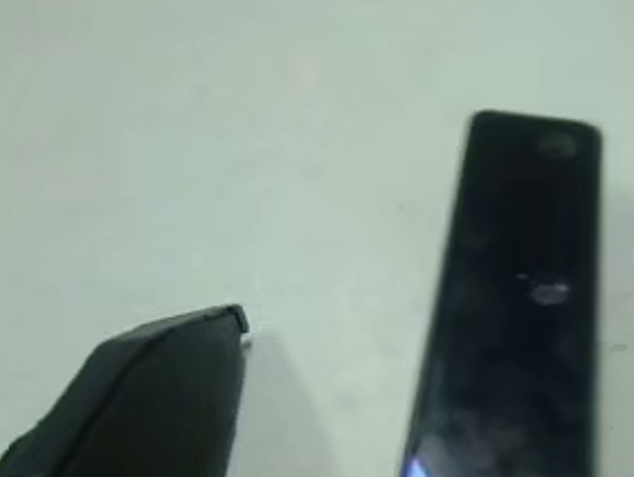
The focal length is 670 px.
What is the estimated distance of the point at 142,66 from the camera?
0.630ft

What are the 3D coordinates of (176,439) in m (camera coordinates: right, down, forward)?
(-0.020, 0.029, 0.102)

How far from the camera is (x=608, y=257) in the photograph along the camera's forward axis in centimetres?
13.2

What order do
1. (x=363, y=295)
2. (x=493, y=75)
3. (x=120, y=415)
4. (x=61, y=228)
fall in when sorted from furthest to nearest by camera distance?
(x=493, y=75) → (x=61, y=228) → (x=363, y=295) → (x=120, y=415)

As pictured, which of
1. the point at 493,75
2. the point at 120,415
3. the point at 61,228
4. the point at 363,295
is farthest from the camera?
the point at 493,75

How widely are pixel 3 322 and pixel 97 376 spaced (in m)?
0.054

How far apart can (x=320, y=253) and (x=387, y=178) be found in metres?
0.026

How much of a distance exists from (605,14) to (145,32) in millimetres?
126

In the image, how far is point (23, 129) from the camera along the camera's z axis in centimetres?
18.0

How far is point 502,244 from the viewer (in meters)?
0.109

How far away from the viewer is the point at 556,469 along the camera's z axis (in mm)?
81

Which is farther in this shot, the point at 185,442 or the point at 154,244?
the point at 154,244

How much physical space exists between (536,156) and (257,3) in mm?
113

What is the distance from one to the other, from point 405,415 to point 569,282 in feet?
0.122

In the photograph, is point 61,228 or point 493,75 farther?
point 493,75

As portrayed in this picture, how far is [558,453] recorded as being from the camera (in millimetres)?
83

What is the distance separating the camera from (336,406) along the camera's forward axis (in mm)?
118

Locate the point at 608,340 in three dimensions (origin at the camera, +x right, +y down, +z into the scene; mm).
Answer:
(54, 19, 118)

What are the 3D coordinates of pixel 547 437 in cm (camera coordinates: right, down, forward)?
(3.0, 2.7, 8.5)

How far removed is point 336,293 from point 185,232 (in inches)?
1.40

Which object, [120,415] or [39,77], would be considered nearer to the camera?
[120,415]

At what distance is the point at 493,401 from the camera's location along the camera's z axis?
0.090 m

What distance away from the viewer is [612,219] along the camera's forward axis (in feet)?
0.456
